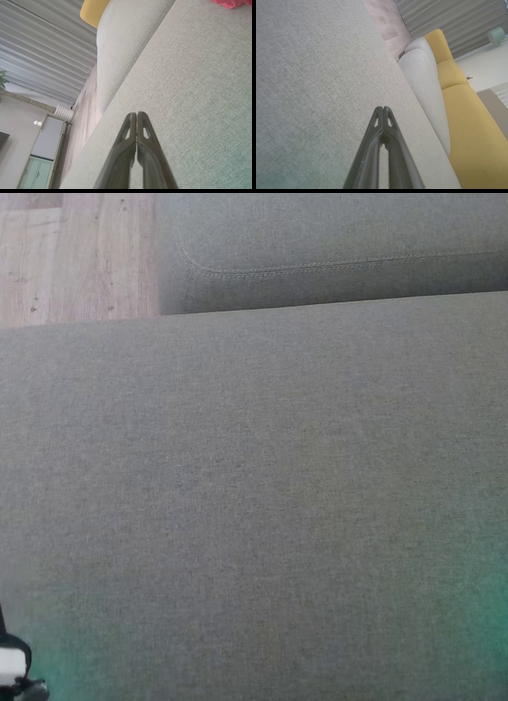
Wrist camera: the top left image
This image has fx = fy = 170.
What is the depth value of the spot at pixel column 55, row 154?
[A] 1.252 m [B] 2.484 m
[B]
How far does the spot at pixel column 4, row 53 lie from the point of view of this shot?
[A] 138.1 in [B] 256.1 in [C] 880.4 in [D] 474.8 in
[A]
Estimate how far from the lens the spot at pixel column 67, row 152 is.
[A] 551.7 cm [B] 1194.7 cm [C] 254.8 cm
[C]
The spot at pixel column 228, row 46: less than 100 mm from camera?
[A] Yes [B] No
[B]
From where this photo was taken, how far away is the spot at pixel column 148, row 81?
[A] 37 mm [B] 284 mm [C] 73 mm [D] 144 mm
[B]
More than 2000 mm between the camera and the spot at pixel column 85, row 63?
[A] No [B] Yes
[B]
